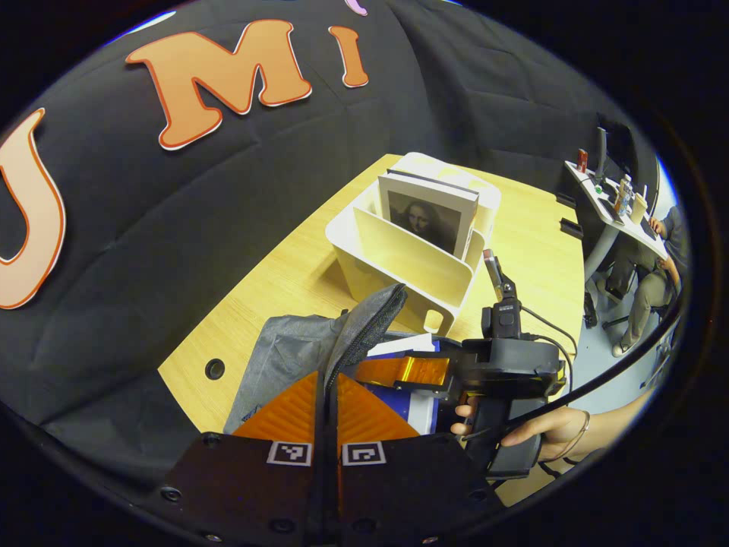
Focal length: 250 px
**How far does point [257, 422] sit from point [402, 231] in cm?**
37.3 cm

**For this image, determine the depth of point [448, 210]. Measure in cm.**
34.9 cm

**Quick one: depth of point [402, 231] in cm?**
40.0 cm

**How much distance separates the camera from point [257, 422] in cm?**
7.6 cm

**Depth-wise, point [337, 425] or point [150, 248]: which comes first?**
point [337, 425]

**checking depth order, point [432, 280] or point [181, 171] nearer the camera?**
point [181, 171]

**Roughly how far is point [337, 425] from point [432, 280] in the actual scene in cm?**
39.8 cm

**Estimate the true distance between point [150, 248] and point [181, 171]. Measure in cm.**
16.5 cm

